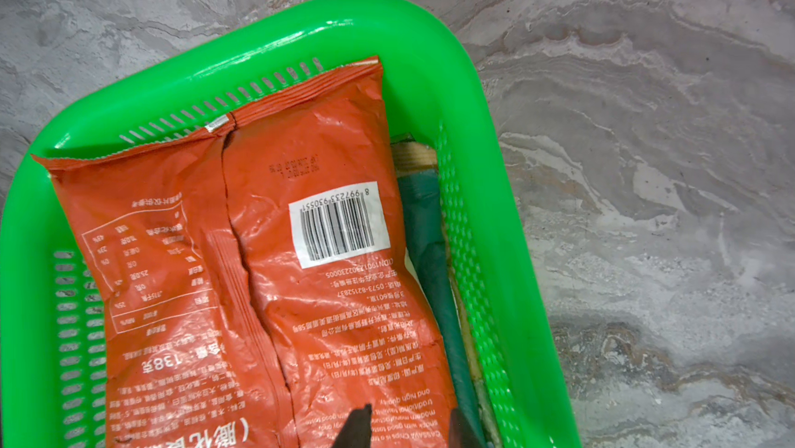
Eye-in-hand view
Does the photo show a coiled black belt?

no

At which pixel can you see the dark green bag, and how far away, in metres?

(429, 244), 0.17 meters

